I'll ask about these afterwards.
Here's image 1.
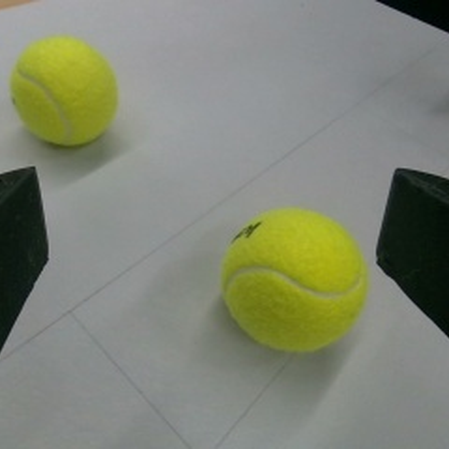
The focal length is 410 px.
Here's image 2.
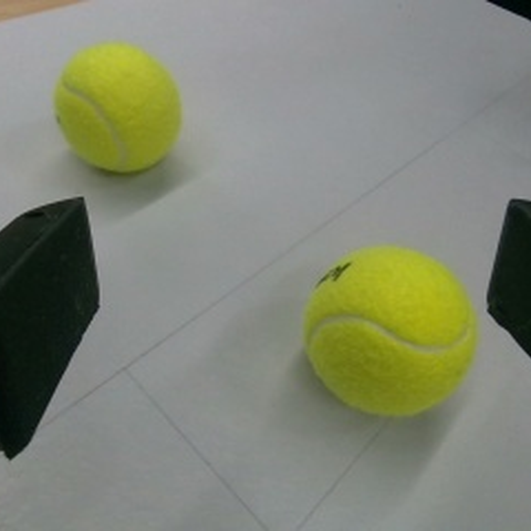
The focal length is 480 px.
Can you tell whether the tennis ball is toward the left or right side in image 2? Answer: right
